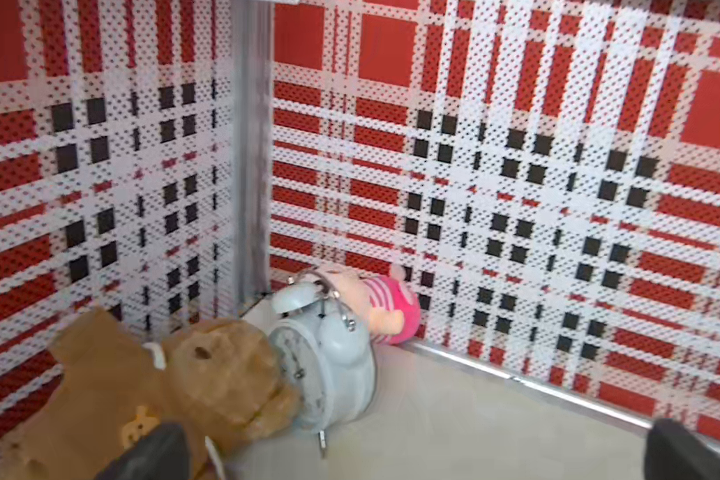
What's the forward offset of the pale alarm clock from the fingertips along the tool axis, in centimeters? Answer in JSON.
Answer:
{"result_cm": 25.1}
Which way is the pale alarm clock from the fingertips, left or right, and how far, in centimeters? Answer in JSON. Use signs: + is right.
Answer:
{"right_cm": -8.3}
